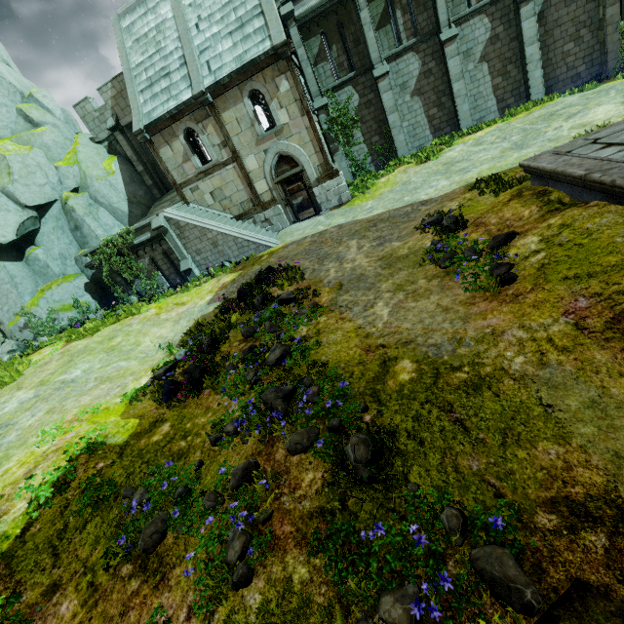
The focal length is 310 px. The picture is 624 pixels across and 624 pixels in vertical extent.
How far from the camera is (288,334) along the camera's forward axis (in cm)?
753

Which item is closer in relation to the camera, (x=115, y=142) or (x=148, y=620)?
(x=148, y=620)

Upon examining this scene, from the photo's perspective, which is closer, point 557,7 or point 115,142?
point 557,7

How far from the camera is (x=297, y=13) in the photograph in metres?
16.9

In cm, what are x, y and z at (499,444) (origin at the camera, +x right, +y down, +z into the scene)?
(214, 150, 355)

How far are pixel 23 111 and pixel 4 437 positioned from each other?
2093 centimetres

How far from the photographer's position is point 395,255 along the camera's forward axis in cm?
897

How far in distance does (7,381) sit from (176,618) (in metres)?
11.5

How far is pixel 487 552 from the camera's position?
270cm

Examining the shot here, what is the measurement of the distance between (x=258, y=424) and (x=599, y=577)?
4.18m

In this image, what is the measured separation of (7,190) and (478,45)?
26.4 metres

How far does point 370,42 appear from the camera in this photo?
671 inches

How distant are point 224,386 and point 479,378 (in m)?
4.86

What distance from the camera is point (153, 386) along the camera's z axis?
8.38 meters

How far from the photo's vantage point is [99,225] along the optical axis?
62.5 ft

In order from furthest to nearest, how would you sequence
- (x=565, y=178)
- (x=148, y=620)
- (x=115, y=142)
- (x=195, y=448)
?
(x=115, y=142), (x=565, y=178), (x=195, y=448), (x=148, y=620)

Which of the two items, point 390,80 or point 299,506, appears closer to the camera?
point 299,506

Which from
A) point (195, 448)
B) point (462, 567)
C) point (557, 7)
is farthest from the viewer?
point (557, 7)

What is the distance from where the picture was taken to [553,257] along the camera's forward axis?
5242mm

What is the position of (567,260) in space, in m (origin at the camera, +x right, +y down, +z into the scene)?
(4.09, -0.82, 4.98)

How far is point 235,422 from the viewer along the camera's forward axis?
5492 mm

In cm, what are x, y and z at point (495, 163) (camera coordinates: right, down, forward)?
(720, -582, 1222)

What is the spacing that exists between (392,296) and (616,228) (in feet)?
12.6
